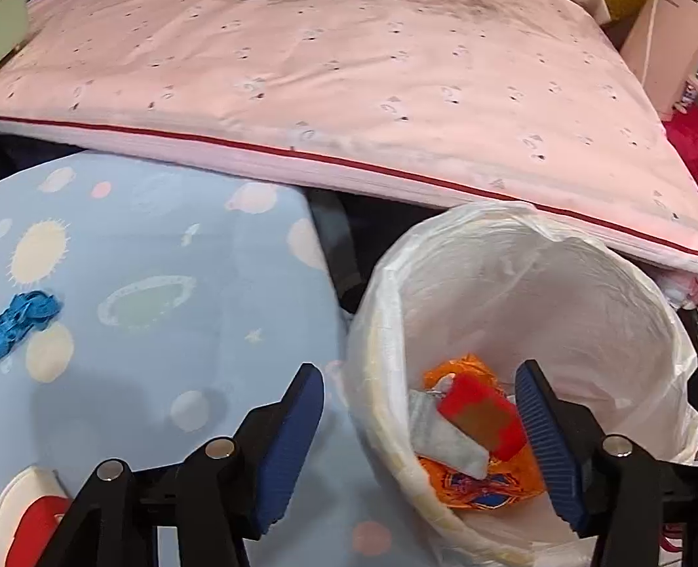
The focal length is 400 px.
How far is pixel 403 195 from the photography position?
0.946 ft

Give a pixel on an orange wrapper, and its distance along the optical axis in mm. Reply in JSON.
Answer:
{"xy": [481, 485], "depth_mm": 331}

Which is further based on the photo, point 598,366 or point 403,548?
point 598,366

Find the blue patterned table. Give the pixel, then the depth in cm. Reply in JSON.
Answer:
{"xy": [153, 295], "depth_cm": 24.4}

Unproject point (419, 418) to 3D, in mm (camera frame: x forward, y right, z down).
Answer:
(363, 63, 128)

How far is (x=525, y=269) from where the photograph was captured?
12.29 inches

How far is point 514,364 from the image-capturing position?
1.293 feet

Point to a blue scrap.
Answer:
(19,326)

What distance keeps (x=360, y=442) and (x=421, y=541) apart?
0.210ft

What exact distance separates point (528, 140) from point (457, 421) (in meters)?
0.259

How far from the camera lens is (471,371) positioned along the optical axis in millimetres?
406

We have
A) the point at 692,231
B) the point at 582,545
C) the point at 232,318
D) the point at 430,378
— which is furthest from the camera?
the point at 430,378

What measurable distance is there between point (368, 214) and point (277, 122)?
0.103 meters

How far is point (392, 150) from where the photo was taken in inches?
11.08

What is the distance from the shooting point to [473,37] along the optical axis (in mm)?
431

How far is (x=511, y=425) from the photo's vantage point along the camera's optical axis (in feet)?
1.009

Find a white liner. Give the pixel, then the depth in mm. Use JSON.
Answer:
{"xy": [546, 295], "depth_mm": 324}

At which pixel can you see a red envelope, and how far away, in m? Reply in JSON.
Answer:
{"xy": [474, 411], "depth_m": 0.324}

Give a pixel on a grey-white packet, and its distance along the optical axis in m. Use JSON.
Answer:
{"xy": [449, 442], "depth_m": 0.344}

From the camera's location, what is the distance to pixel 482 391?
315 millimetres

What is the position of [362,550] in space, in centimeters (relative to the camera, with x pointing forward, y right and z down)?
(17.1, 0.1, 13.5)

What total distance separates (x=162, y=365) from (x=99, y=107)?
249mm

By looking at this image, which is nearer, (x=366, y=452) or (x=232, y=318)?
(x=366, y=452)
